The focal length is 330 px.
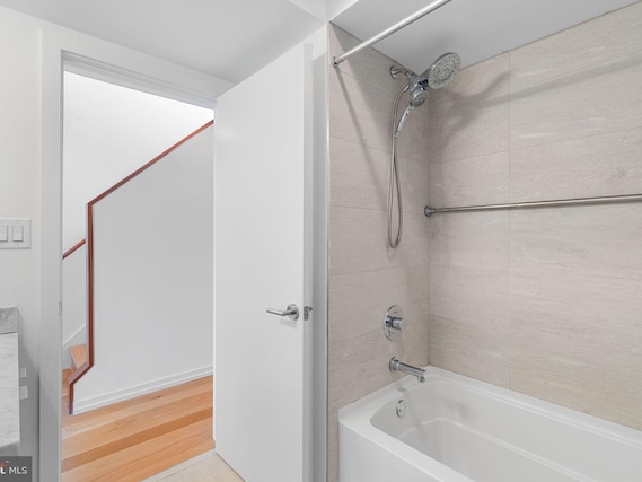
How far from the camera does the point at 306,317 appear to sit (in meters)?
1.34

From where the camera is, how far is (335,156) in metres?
1.42

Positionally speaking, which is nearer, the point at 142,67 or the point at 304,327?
the point at 304,327

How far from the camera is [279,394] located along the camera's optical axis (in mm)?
1439

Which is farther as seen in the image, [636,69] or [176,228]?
[176,228]

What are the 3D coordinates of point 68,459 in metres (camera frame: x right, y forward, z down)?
(-1.37, 1.78, 1.18)

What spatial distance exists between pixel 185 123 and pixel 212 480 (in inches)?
114

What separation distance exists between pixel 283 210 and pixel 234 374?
3.05ft

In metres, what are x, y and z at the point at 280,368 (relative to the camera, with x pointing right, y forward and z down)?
(-0.18, 1.43, 0.55)

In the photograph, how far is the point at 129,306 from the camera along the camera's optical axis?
2.56m

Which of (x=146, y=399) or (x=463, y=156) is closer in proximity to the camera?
(x=463, y=156)

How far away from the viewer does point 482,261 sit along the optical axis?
173 centimetres

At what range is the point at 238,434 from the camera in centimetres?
169

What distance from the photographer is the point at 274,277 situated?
1.45 m

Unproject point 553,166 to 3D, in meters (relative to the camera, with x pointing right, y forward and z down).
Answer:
(1.03, 1.50, -0.33)

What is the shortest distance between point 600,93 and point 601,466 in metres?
1.48

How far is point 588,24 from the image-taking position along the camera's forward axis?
1.42 m

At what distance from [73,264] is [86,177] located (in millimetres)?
789

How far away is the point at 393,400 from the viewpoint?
1.57 metres

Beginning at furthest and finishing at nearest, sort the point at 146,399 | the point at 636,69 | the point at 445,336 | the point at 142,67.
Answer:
the point at 146,399
the point at 445,336
the point at 142,67
the point at 636,69

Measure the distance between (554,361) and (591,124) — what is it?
1.03 meters

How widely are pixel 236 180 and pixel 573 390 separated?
5.91 ft

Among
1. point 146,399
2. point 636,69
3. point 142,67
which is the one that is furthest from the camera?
point 146,399
